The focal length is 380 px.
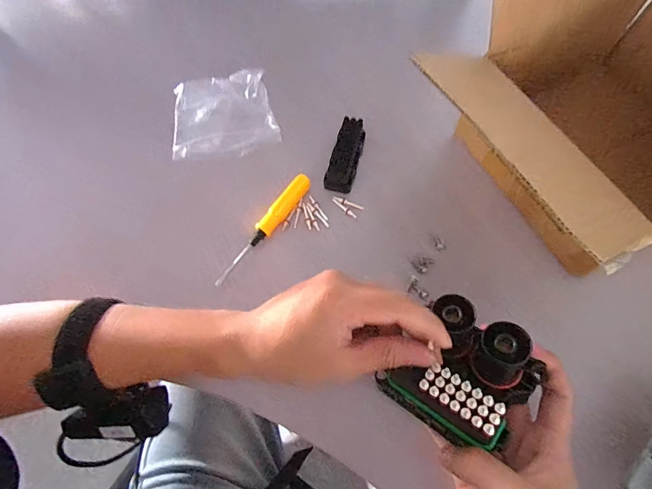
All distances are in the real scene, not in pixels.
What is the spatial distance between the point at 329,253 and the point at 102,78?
0.514 metres

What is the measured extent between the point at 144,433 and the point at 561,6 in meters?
0.461

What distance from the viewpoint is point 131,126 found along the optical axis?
2.158 feet

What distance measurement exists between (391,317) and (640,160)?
1.100 ft

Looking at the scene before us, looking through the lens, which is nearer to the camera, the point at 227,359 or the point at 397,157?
the point at 227,359

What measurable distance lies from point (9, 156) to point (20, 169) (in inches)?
0.90

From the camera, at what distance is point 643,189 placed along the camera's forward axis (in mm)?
380

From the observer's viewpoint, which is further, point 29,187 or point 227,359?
point 29,187

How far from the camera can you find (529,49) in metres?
0.327

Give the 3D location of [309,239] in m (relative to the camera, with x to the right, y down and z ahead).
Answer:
(-0.015, -0.005, 0.345)

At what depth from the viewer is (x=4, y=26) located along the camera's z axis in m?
0.505

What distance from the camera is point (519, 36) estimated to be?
31.4 centimetres

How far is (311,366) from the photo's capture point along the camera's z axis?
0.230 metres

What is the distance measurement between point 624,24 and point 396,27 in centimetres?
25.2

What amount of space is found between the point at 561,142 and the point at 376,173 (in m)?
0.149

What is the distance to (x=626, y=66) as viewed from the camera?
0.367m

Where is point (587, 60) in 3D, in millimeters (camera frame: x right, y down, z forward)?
(246, -174, 366)

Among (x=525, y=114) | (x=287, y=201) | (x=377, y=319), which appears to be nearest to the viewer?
(x=377, y=319)

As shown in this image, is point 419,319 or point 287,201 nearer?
point 419,319

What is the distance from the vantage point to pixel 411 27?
509 millimetres

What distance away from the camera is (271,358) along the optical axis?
9.01 inches

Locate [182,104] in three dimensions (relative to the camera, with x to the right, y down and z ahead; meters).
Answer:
(-0.149, -0.144, 0.385)

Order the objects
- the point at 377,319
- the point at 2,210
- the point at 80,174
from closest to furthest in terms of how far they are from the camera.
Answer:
the point at 377,319, the point at 2,210, the point at 80,174
